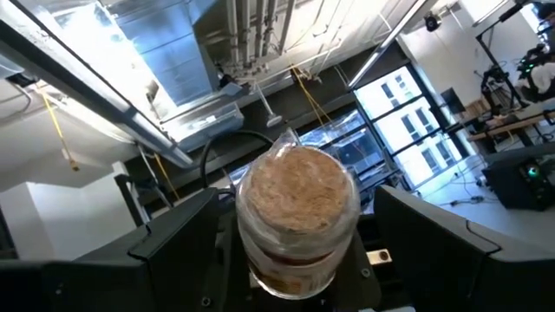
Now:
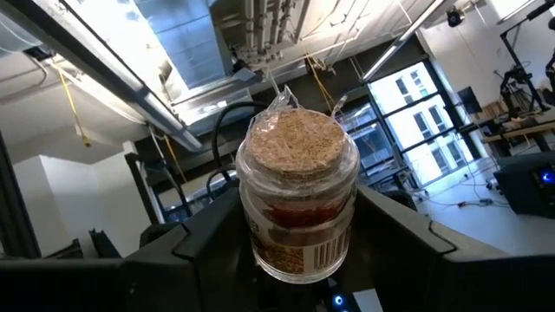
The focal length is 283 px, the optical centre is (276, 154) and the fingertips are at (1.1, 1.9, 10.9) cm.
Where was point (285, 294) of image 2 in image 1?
[279, 309]
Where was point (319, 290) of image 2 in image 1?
[311, 308]
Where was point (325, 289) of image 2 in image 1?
[317, 307]
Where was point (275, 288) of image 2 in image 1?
[269, 304]
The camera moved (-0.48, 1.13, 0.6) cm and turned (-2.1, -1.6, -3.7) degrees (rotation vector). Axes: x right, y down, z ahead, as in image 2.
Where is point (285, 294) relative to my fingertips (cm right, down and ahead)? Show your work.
In image 1: (279, 309)
Lens distortion: too large to triangulate
Depth by eye ~ 16.8 cm
Right of the camera = (x - centre x) * depth / focal length = (285 - 276) * 16.8 / 283 = 0.5 cm
Down from the camera = (y - centre y) * depth / focal length = (294 - 154) * 16.8 / 283 = 8.3 cm
From the fingertips = (right, down, depth) - fingertips = (0.5, 8.3, 16.8) - (1.1, 1.9, 10.9) = (-0.6, 6.4, 5.9) cm
Would closing now pinch that exact spot? no
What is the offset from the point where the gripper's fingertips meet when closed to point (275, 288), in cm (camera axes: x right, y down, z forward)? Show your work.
In image 1: (269, 304)
Lens distortion: small
Corrected for the turn = (269, 304) rotated by (2.1, 1.6, 3.7) degrees = (268, 290)
Disparity in x = 268 - 275 = -7 px, too small to triangulate
Depth by eye ~ 16.7 cm
Right of the camera = (x - centre x) * depth / focal length = (275 - 276) * 16.7 / 283 = -0.1 cm
Down from the camera = (y - centre y) * depth / focal length = (288 - 154) * 16.7 / 283 = 7.9 cm
From the fingertips = (right, down, depth) - fingertips = (-0.1, 7.9, 16.7) - (1.1, 1.9, 10.9) = (-1.2, 6.0, 5.8) cm
Would closing now pinch that exact spot? no
